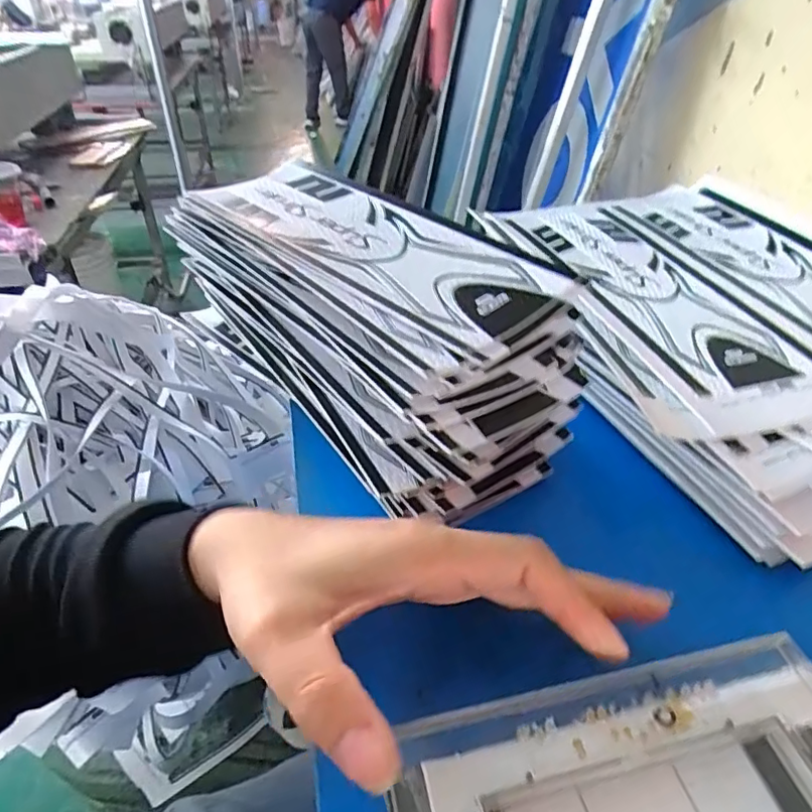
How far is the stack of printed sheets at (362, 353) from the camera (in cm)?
36.5
